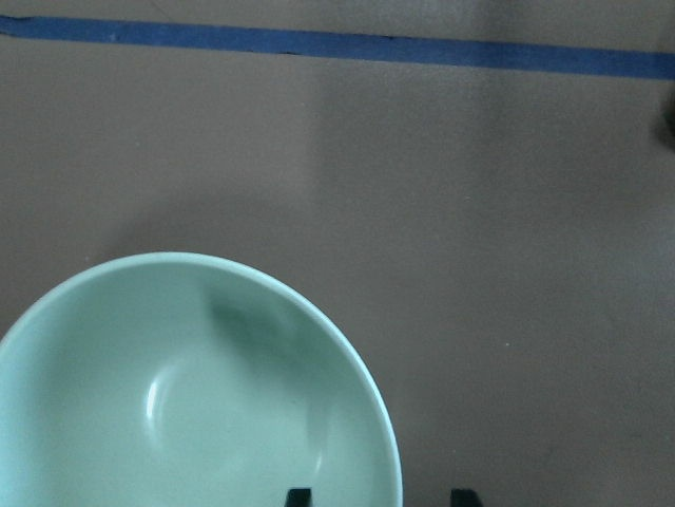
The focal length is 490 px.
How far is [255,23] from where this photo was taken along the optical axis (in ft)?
0.651

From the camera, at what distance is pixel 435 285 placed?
190mm

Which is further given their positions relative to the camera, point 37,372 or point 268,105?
point 268,105

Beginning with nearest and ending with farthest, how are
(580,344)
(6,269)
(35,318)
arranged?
(35,318)
(580,344)
(6,269)

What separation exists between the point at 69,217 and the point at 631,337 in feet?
0.754

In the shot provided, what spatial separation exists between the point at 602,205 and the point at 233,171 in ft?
0.472

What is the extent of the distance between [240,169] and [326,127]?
0.039 meters

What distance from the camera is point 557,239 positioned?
0.607 ft

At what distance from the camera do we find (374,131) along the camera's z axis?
193 millimetres

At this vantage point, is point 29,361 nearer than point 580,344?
Yes

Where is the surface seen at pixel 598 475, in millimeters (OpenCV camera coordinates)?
(98, 84, 183)

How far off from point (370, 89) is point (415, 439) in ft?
0.455

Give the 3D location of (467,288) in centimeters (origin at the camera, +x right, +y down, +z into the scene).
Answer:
(5.0, 1.4, 18.8)

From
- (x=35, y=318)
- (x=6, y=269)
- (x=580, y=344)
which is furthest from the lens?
(x=6, y=269)

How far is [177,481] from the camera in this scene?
18.8cm

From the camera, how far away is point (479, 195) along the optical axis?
188mm

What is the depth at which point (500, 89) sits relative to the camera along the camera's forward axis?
0.616ft

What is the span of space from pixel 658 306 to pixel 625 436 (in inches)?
1.97

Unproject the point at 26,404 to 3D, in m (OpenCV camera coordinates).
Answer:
(-0.107, 0.052, 0.166)

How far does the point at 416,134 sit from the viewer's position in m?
0.191

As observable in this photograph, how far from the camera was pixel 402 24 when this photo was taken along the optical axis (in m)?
0.192

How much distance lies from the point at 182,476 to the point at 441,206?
145 millimetres

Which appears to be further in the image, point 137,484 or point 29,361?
point 137,484
